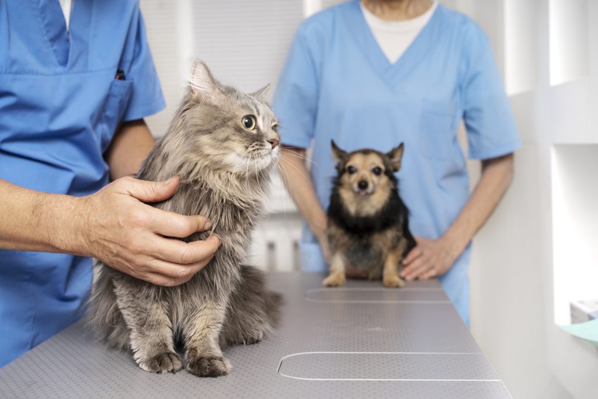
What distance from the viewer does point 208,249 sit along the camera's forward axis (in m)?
0.91

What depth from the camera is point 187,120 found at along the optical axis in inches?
38.4

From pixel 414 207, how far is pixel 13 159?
4.39ft

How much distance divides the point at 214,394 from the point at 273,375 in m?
0.13

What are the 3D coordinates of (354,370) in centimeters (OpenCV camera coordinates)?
(10, 31, 98)

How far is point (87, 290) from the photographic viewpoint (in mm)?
1362

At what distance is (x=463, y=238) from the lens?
191cm

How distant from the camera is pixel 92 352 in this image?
1.11 metres

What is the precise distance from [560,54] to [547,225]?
0.52 m

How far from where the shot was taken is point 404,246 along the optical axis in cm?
177

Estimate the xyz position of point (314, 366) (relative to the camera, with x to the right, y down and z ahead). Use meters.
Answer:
(0.03, 0.31, 1.01)

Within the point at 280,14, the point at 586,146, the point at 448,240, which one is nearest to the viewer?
the point at 586,146

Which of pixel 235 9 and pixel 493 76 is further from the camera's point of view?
pixel 235 9

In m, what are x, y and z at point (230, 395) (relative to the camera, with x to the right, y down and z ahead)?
(-0.11, 0.31, 0.87)

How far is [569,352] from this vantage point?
1473 mm

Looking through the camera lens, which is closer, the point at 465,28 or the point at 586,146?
the point at 586,146

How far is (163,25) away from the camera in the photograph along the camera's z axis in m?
2.88

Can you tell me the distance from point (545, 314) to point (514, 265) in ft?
1.22

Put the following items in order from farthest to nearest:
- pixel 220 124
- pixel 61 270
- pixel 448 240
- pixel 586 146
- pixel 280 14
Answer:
pixel 280 14 → pixel 448 240 → pixel 586 146 → pixel 61 270 → pixel 220 124

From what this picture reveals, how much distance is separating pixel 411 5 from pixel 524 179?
2.53 feet

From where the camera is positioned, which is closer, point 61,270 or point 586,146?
point 61,270

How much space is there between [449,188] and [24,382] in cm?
153

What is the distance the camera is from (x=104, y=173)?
1381mm
